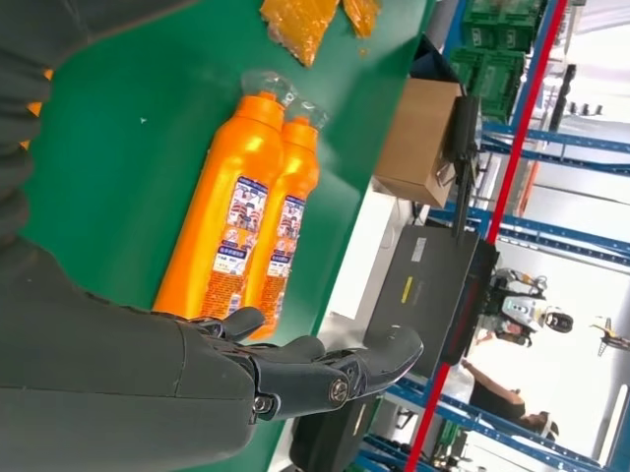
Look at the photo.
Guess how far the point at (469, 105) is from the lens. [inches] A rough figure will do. 31 inches
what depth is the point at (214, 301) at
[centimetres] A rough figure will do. 43 centimetres
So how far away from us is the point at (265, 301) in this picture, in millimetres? 508 millimetres
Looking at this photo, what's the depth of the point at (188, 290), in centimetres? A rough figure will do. 42 centimetres
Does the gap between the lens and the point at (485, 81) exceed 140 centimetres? yes
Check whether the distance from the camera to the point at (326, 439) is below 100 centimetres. yes
